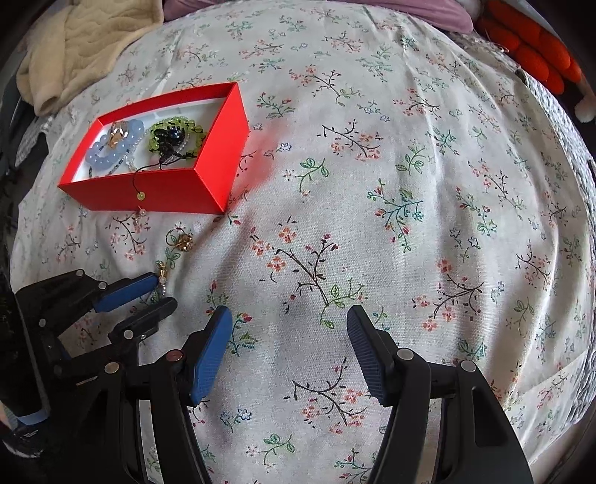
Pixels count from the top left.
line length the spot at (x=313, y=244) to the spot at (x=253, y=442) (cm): 15.8
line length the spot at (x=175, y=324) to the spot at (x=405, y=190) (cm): 21.7
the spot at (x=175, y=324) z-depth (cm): 15.8
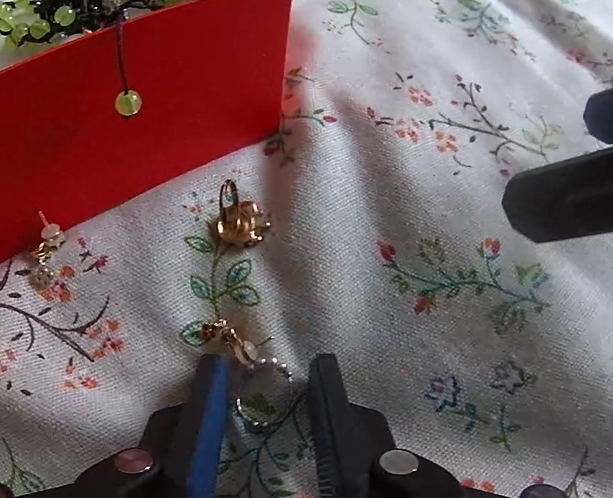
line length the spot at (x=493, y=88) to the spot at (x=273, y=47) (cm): 11.4
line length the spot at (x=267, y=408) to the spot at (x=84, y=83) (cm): 9.2
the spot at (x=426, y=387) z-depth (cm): 12.4
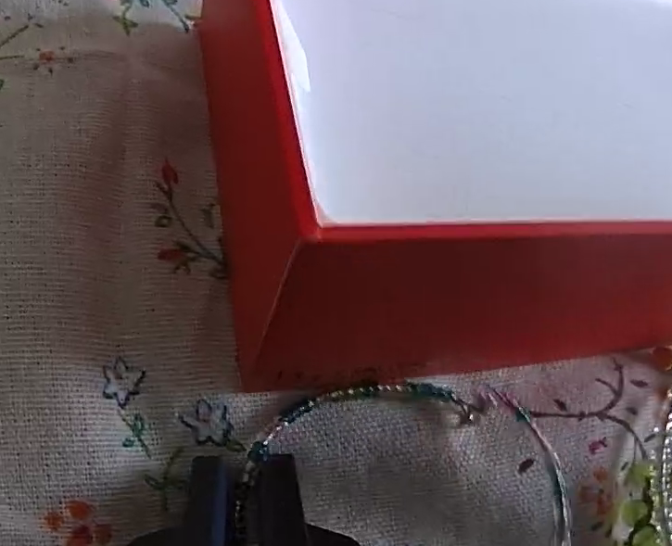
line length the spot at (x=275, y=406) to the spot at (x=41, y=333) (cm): 4.5
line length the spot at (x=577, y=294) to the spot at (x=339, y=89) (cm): 5.2
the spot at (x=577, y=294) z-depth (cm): 10.4
